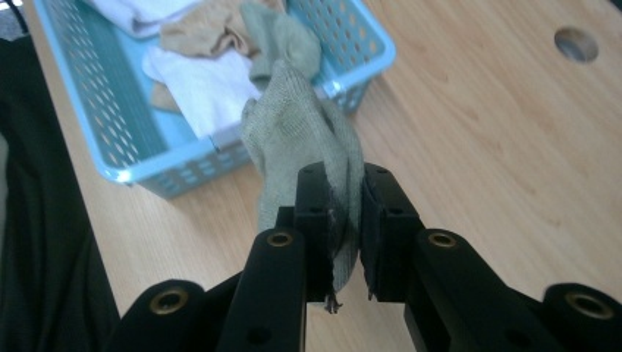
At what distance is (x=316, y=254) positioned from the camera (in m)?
0.078

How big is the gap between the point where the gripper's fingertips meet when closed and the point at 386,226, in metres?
0.038

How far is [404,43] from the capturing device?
0.337 m

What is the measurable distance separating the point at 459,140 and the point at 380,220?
0.260 meters

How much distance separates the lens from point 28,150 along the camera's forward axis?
29.1 cm

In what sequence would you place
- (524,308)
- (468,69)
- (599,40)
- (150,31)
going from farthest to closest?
(599,40) > (468,69) > (150,31) > (524,308)

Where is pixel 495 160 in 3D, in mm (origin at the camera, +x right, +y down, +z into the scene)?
(173, -14, 297)

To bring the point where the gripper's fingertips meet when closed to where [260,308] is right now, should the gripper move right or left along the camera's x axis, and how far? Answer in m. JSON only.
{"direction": "left", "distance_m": 0.017}

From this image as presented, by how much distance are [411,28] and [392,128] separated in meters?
0.128

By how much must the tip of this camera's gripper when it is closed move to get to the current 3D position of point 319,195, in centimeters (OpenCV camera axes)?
(-0.7, -0.1, -2.8)

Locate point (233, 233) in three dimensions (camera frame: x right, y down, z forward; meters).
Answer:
(-0.062, 0.047, 0.257)

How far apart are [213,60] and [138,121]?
0.281 ft

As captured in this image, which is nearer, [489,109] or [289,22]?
[289,22]

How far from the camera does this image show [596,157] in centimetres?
30.7

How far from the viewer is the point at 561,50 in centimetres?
35.2

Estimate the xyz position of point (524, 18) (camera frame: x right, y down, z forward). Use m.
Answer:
(0.246, -0.181, 0.364)

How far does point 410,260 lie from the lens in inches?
3.09

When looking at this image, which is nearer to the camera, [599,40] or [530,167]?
[530,167]

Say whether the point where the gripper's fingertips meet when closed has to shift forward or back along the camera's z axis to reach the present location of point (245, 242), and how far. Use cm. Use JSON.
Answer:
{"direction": "forward", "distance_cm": 14.3}

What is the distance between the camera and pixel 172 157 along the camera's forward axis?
0.190m

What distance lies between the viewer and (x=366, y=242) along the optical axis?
0.091 metres

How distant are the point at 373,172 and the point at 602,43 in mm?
430

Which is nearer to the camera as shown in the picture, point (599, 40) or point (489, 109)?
point (489, 109)

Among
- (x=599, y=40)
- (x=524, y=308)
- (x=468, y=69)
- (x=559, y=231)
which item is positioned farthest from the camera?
(x=599, y=40)

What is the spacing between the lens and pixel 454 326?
5.3 cm

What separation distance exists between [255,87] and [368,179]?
20.8 cm

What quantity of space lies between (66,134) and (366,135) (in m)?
0.265
